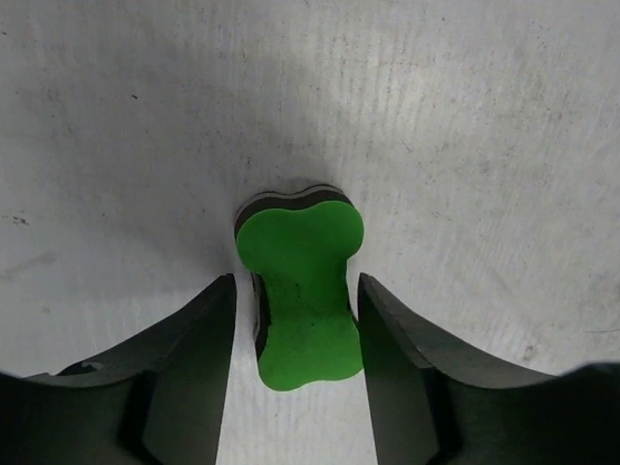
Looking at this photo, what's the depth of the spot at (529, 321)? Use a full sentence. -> Measured from the camera, the spot at (529, 321) is 7.5 in away.
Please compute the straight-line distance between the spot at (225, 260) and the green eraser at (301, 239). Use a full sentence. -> As the crow flies, the spot at (225, 260) to the green eraser at (301, 239) is 1.2 in.
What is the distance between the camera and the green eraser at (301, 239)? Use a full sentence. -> The green eraser at (301, 239) lies at roughly 5.2 in from the camera.
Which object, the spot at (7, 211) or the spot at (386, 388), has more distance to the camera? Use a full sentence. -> Depth comparison of the spot at (7, 211) and the spot at (386, 388): the farther is the spot at (7, 211).
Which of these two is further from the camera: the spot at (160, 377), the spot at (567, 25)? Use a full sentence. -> From the camera's viewpoint, the farther of the spot at (160, 377) and the spot at (567, 25) is the spot at (567, 25).
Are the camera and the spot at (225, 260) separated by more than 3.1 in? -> yes
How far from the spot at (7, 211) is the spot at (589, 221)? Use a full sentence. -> The segment joining the spot at (589, 221) and the spot at (7, 211) has a length of 8.0 in.
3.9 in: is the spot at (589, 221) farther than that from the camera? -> yes
